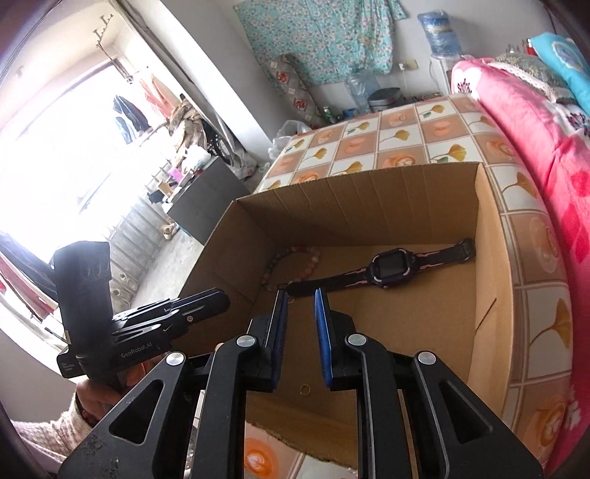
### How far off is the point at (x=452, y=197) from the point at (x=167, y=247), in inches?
about 95.2in

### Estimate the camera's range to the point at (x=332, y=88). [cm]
about 160.7cm

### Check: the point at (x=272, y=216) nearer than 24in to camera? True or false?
true

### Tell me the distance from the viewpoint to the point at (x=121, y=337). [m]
about 0.129m

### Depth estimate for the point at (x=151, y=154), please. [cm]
about 202.1cm

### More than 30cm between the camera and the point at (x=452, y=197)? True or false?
false

